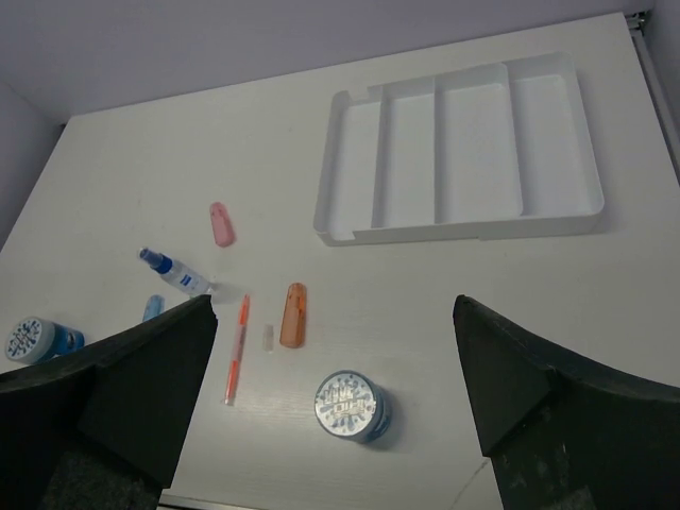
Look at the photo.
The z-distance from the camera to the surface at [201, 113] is 80 cm.
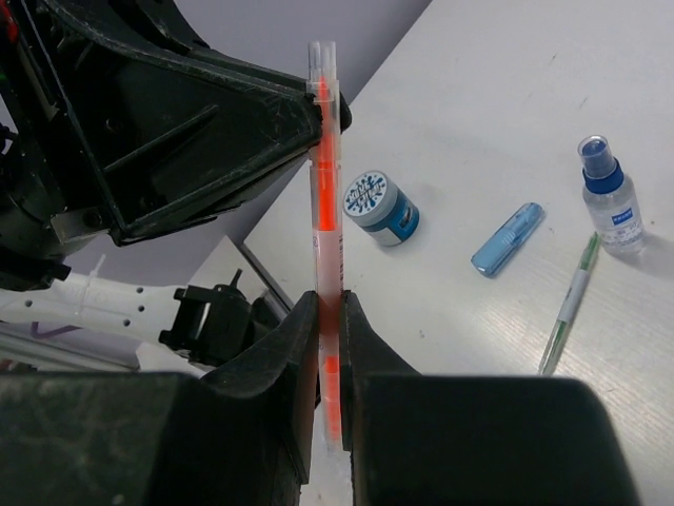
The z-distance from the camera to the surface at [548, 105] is 46 cm.
